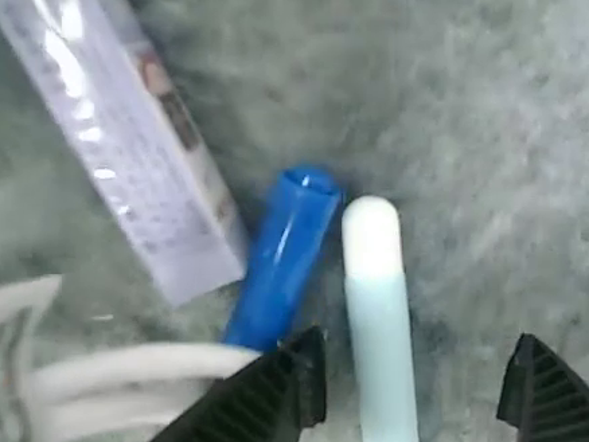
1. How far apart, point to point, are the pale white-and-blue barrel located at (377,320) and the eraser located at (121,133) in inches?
2.2 in
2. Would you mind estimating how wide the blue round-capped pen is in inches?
0.5 in
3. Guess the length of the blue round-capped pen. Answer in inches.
1.5 in
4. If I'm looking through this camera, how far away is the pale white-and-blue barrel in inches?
4.7 in
